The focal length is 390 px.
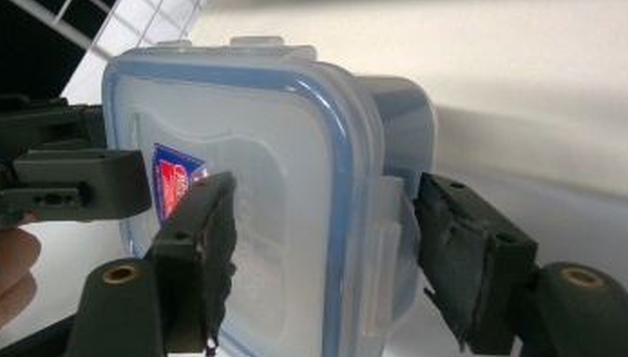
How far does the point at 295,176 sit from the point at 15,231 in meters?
0.165

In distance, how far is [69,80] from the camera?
19.06 inches

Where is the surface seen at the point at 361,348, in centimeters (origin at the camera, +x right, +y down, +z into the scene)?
(1.1, 4.0, 9.3)

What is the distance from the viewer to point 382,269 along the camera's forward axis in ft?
0.291

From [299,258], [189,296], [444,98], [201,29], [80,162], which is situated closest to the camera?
[189,296]

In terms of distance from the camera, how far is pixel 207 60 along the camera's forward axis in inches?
4.15

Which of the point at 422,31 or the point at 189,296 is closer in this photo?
the point at 189,296

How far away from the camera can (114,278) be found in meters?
0.064

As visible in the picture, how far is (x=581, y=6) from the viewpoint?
0.533 feet

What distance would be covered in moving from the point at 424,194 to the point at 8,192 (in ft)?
0.415

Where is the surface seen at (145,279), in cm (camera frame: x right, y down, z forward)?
(-2.8, 1.7, 6.3)

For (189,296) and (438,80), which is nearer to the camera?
(189,296)

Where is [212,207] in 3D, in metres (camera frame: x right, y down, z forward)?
(-0.022, 0.006, 0.082)

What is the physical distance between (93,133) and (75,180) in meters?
0.064

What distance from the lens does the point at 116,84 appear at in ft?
0.515

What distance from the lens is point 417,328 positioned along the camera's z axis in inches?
6.26

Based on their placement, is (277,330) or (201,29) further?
(201,29)

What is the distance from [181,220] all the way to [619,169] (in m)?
0.140

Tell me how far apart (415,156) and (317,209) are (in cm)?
3.9

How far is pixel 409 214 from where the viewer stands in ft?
0.324

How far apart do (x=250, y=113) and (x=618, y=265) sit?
131 millimetres

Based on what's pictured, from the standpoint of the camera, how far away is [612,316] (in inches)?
2.42

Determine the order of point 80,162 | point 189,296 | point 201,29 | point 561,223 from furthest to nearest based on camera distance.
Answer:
point 201,29
point 561,223
point 80,162
point 189,296
